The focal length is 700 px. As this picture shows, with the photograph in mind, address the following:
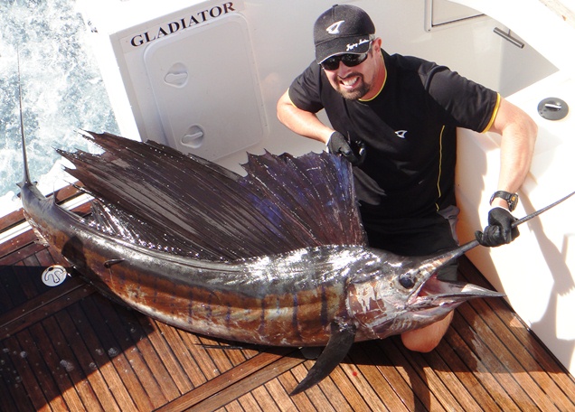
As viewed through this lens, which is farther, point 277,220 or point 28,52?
point 28,52

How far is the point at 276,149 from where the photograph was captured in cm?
334

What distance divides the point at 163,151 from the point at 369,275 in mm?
1001

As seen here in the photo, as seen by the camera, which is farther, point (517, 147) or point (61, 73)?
point (61, 73)

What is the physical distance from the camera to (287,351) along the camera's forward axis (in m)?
2.63

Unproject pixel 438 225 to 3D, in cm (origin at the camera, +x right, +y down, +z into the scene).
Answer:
(58, 7, 267)

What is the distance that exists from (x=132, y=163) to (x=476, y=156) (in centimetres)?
130

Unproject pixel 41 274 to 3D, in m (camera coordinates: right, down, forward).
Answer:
(-1.03, 0.29, 2.93)

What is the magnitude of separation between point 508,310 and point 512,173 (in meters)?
0.68

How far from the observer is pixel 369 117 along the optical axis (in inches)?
98.6

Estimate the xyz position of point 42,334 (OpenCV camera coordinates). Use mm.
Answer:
(-960, 504, 2738)

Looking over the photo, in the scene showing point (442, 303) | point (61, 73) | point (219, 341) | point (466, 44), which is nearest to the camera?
point (442, 303)

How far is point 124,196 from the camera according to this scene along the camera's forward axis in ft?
8.57

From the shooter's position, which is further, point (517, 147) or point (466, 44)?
point (466, 44)

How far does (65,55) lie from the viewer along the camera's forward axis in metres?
4.82

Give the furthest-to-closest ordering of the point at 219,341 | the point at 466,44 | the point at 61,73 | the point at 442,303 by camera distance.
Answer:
the point at 61,73 → the point at 466,44 → the point at 219,341 → the point at 442,303

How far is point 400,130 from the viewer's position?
8.14 ft

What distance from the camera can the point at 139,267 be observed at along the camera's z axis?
2.52 metres

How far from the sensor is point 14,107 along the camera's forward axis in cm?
461

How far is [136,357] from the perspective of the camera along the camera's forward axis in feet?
8.70

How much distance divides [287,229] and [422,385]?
738 millimetres

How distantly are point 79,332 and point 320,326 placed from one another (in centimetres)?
100

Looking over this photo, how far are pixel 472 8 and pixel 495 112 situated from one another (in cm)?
98
